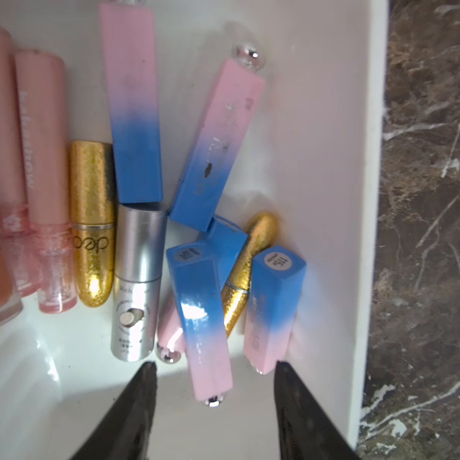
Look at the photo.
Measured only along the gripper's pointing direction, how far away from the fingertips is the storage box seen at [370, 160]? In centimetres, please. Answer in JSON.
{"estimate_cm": 1.9}
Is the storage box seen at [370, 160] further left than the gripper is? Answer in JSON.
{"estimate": false}
